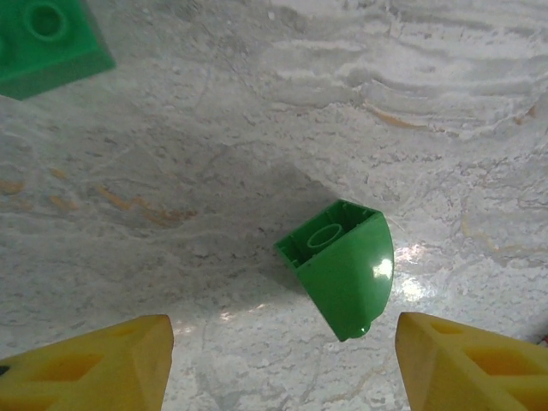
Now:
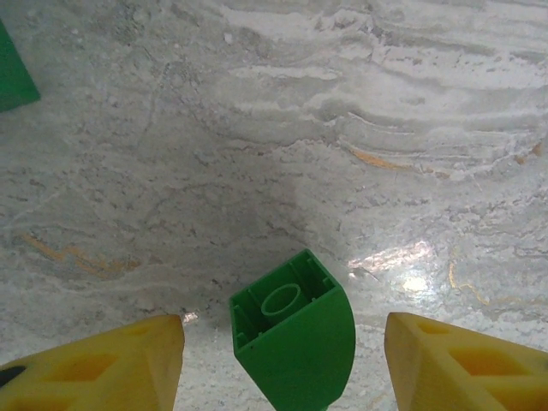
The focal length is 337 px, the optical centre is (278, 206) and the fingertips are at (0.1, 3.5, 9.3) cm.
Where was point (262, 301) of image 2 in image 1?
[307, 239]
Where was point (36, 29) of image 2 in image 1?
[113, 8]
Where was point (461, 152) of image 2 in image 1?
[467, 114]
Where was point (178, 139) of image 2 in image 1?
[230, 102]
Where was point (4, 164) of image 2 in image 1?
[83, 124]
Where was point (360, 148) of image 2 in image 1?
[382, 110]
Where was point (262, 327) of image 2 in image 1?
[312, 254]
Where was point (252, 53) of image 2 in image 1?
[291, 28]
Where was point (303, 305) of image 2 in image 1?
[347, 231]
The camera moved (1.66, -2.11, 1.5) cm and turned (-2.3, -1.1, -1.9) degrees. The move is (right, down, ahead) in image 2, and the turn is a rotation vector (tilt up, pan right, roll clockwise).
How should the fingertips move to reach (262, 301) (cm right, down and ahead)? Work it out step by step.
In image 1: (307, 239)
Lens distortion: small
With the camera's turn undone = (307, 239) rotated by (2.3, 1.1, 1.9) degrees = (313, 226)
Disparity in y = 226 - 301 = -75 px
Pixels from centre = 226 - 206 = 20 px
Depth = (focal length * move down - pixels from centre * move ahead) / disparity = (337 * (-2.11) - 20 * 1.5) / (-75) = (-711.07 - 30) / (-75) = -741.07 / (-75) = 9.9 cm
Right of the camera = (x - centre x) * depth / focal length = (262 - 278) * 9.9 / 337 = -0.5 cm
Down from the camera = (y - centre y) * depth / focal length = (301 - 206) * 9.9 / 337 = 2.8 cm
From the fingertips = (right, down, depth) - fingertips = (-0.5, 2.8, 9.9) - (0.1, 3.5, 9.3) = (-0.6, -0.7, 0.6) cm
Between the fingers? maybe
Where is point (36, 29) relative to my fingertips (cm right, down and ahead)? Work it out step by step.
In image 1: (113, 8)
Lens distortion: small
With the camera's turn undone = (113, 8) rotated by (2.3, 1.1, 1.9) degrees = (124, -14)
Disparity in x = 124 - 36 = 88 px
Pixels from centre = 124 - 278 = -154 px
Depth = (focal length * move right - pixels from centre * move ahead) / disparity = (337 * 1.66 - (-154) * 1.5) / 88 = (559.42 - (-231)) / 88 = 790.42 / 88 = 9.0 cm
Right of the camera = (x - centre x) * depth / focal length = (36 - 278) * 9.0 / 337 = -6.5 cm
Down from the camera = (y - centre y) * depth / focal length = (29 - 206) * 9.0 / 337 = -4.7 cm
From the fingertips = (right, down, depth) - fingertips = (-6.5, -4.7, 9.0) - (0.1, 3.5, 9.3) = (-6.6, -8.2, -0.3) cm
Between the fingers? no
